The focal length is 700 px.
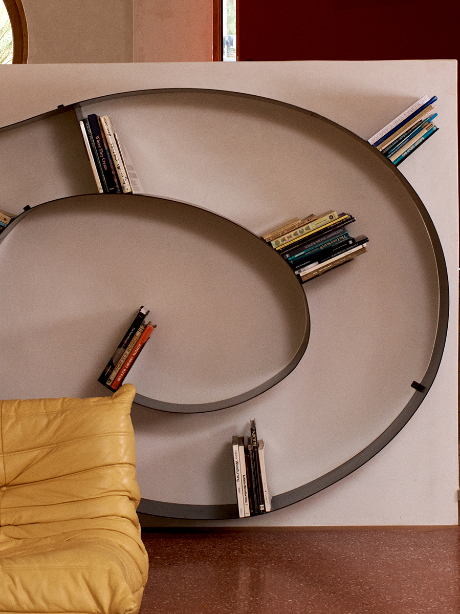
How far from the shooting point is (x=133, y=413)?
10.5 feet

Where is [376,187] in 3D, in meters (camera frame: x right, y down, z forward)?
(0.64, -0.52, 3.13)

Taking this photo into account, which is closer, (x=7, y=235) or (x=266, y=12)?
(x=7, y=235)

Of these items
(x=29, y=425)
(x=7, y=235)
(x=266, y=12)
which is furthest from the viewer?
(x=266, y=12)

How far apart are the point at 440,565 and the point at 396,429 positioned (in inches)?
22.7

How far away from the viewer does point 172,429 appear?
319 cm

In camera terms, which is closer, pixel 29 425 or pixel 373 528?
pixel 29 425

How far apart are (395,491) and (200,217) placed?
1511mm

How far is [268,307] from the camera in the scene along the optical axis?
3159 millimetres

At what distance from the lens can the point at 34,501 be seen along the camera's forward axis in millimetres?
2450

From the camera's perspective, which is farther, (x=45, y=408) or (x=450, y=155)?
(x=450, y=155)

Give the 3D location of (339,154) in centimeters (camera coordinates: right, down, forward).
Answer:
(48, -67, 313)

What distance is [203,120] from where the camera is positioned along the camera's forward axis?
10.2 ft

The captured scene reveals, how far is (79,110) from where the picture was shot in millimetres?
2935

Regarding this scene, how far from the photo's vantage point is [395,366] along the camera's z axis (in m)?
3.18

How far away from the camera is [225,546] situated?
302 cm

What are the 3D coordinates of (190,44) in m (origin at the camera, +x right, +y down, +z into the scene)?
(-0.27, -1.77, 4.77)

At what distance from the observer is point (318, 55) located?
551cm

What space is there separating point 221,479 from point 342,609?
91cm

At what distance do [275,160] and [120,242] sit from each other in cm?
78

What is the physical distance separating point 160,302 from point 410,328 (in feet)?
3.68

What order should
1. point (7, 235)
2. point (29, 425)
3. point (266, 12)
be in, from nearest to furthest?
point (29, 425)
point (7, 235)
point (266, 12)

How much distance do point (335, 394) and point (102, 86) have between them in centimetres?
172
